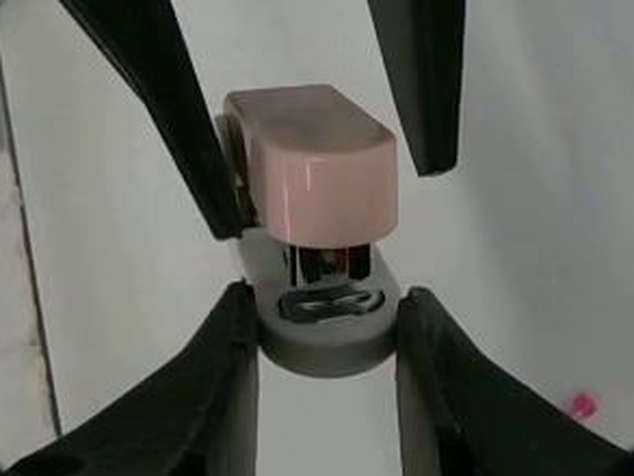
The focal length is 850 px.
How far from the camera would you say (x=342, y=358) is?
5.65 inches

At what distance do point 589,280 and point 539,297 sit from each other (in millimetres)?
23

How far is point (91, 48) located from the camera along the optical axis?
1.725 ft

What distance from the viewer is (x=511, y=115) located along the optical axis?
39.1cm

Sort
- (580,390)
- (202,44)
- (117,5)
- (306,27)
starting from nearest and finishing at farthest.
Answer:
1. (117,5)
2. (580,390)
3. (306,27)
4. (202,44)

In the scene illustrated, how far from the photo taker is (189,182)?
0.481 ft

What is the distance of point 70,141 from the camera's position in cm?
52.6

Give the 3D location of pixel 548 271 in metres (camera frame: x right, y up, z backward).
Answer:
(0.102, -0.014, -0.374)

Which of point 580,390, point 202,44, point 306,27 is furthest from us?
point 202,44

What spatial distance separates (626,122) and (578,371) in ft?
0.360

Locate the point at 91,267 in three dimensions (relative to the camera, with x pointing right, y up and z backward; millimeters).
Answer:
(-131, -16, -504)

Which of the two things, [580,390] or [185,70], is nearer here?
[185,70]

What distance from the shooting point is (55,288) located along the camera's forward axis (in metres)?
0.516

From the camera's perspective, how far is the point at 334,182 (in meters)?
0.129

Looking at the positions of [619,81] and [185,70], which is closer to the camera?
[185,70]

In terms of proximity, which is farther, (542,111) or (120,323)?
(120,323)

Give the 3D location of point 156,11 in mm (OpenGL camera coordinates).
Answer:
(-24, 34, -125)

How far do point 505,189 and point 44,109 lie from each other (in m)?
0.306

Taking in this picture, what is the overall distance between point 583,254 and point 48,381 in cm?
31.5

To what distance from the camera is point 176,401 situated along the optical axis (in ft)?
0.315

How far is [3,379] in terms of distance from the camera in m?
0.521

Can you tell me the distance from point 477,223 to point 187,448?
32.4cm

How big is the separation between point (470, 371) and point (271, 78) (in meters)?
0.372
